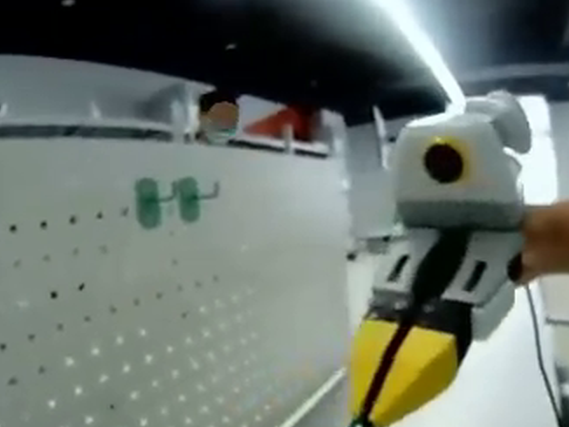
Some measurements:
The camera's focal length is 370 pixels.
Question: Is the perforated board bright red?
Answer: no, it's white

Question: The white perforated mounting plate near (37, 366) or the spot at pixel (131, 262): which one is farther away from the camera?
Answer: The spot at pixel (131, 262) is further.

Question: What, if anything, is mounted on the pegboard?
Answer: two green hooks

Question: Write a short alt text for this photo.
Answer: A white and yellow gripper device beside a white perforated board in a brightly lit room.

